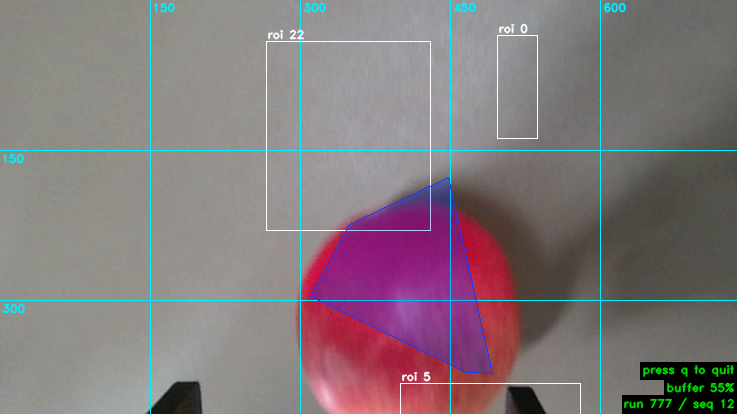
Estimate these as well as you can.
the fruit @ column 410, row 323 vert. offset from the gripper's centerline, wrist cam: Up 2.5 centimeters
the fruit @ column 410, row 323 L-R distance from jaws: Right 1.6 centimeters
